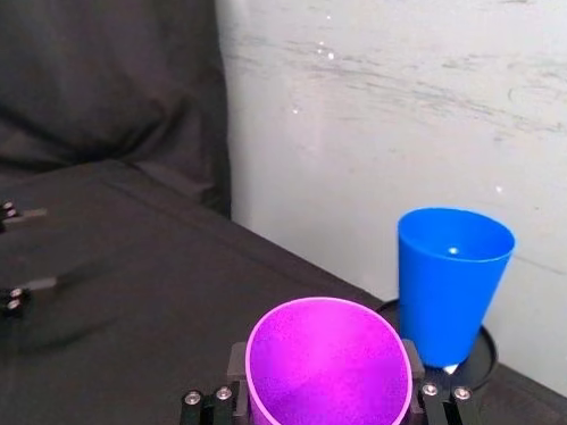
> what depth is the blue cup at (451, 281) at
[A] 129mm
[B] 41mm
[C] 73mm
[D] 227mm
D
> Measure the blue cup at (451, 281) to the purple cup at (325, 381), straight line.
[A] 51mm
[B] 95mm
B
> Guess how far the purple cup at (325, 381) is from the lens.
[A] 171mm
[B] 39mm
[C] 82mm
A
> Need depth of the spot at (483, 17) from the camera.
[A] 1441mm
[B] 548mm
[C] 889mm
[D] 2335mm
B
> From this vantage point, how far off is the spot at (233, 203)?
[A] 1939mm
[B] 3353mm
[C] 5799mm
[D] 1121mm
D
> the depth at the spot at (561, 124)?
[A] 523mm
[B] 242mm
A
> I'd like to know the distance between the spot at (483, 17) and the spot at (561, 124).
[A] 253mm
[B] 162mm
B
